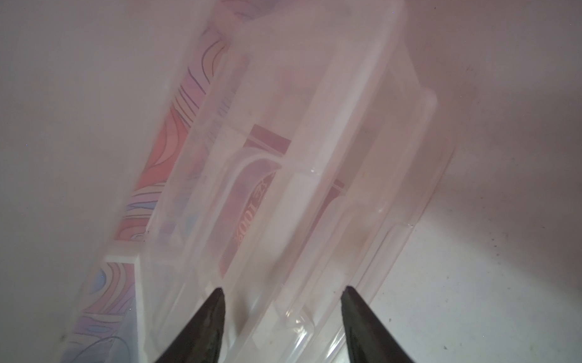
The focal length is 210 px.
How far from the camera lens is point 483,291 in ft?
0.480

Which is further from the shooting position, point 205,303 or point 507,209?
point 507,209

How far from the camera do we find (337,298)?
0.151 meters

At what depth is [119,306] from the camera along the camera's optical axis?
1.907 feet

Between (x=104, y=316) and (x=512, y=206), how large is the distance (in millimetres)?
850

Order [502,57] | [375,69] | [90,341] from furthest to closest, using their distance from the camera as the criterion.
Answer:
[90,341] > [502,57] > [375,69]

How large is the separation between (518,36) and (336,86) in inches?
7.61

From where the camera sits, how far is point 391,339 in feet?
0.217

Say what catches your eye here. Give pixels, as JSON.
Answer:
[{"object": "clear drawer", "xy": [319, 186]}]

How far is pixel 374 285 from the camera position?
19.1 centimetres

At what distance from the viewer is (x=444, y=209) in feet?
0.566

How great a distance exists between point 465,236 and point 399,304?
7.0 centimetres

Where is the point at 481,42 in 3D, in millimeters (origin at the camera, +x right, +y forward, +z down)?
(165, 186, -112)

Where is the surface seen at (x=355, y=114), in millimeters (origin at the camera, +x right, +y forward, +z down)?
(25, 82, -24)

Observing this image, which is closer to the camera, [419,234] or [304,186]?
[304,186]

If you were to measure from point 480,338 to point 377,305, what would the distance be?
66 millimetres

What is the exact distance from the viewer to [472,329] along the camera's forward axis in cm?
14.5

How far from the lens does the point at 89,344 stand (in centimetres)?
57.1
